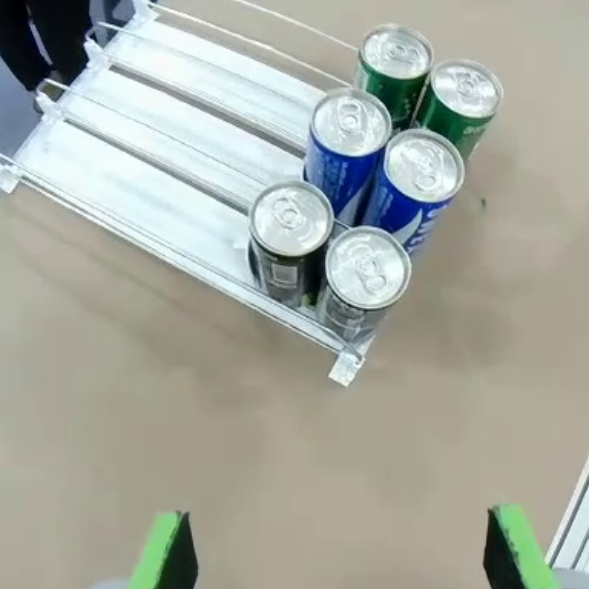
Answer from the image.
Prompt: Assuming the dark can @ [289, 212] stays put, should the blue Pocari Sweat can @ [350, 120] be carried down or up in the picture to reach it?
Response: down

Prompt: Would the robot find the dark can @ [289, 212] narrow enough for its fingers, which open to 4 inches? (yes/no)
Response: yes

